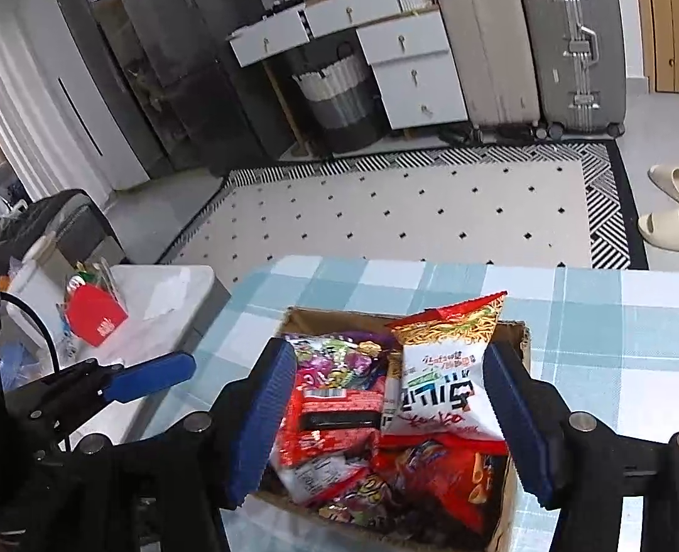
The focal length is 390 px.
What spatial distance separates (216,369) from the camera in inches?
19.55

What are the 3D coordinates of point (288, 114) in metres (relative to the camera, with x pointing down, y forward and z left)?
(-0.984, 2.220, 0.333)

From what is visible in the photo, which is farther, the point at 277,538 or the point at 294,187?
the point at 294,187

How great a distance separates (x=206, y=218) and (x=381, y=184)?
3.774 ft

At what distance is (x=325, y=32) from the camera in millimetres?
1581

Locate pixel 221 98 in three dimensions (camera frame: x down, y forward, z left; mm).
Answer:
(-1103, 2184, 779)

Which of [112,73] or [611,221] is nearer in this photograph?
[611,221]

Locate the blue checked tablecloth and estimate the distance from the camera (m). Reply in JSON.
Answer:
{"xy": [653, 357], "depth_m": 0.273}

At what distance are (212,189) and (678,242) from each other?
8.656ft

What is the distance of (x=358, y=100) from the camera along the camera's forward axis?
191.3cm

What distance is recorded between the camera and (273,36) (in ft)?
5.568

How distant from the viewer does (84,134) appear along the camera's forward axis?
3072 millimetres

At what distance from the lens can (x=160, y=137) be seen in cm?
286.6

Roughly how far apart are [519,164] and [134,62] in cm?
278.7

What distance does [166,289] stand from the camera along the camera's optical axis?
3.036 feet

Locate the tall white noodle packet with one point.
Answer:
(449, 382)

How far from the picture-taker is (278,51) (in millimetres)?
1748

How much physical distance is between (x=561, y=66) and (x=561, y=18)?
215 millimetres

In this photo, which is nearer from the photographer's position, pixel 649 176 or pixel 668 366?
pixel 668 366
